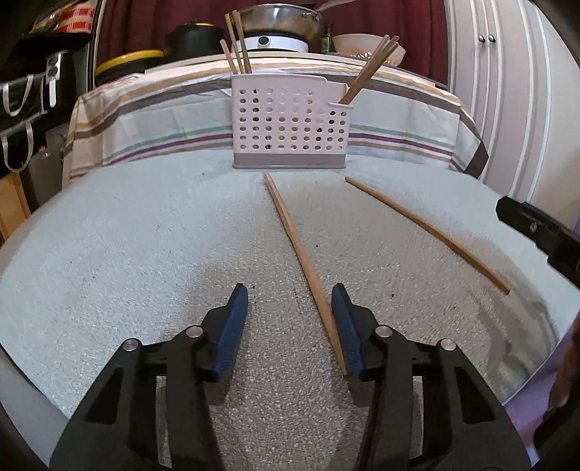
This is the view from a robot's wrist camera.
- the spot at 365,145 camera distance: 50.9 centimetres
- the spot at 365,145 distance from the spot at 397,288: 47.0 centimetres
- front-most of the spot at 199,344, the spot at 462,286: the spot at 199,344
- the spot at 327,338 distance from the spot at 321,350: 0.8 centimetres
